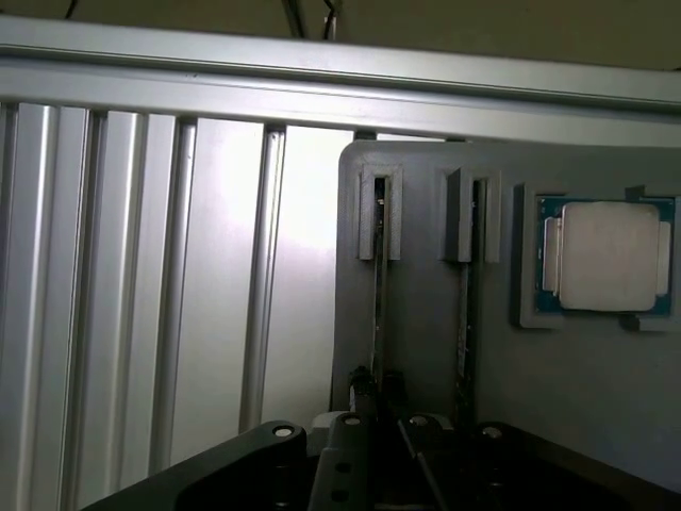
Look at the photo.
If the ram at pixel (379, 297) stays put and the square processor chip at pixel (602, 256) is nudged so they touch, which way is the square processor chip at pixel (602, 256) nudged, left or right, as the camera sees it?
=> Left.
A gripper sweeps horizontally across the image from the right edge to the left edge. Which does it pass first, the square processor chip at pixel (602, 256) or the ram at pixel (379, 297)?
=> The square processor chip.
